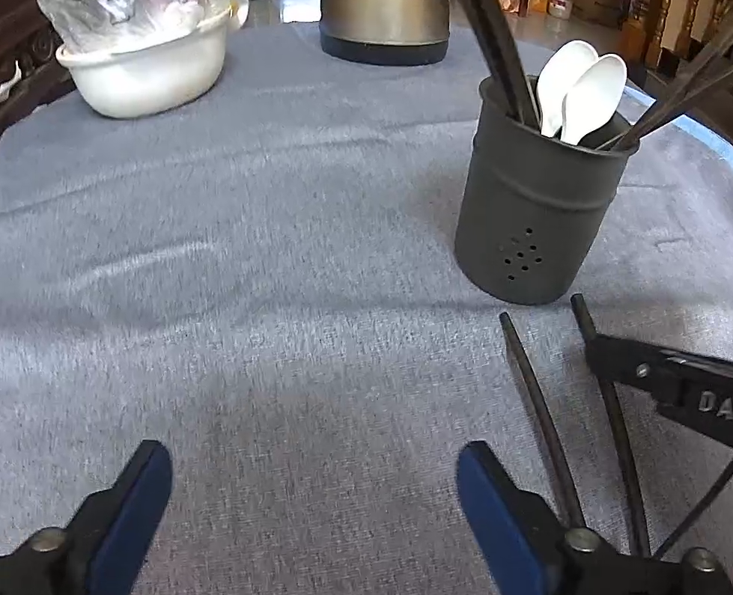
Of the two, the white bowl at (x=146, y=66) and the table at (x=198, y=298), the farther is the white bowl.
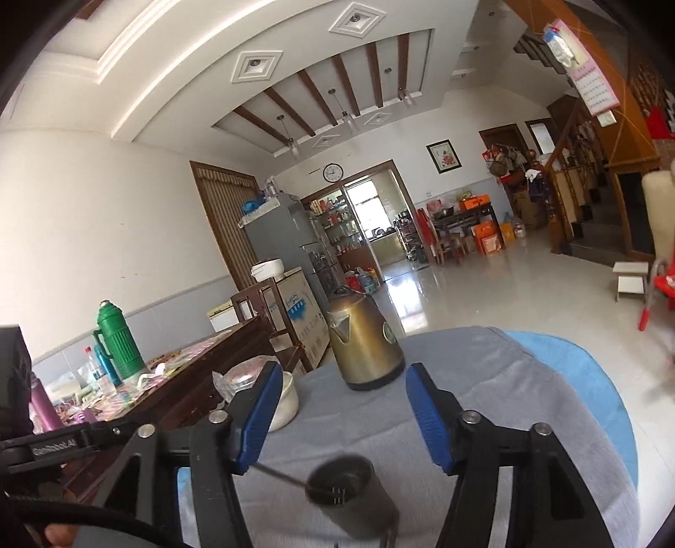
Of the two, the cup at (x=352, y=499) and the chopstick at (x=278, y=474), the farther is the chopstick.
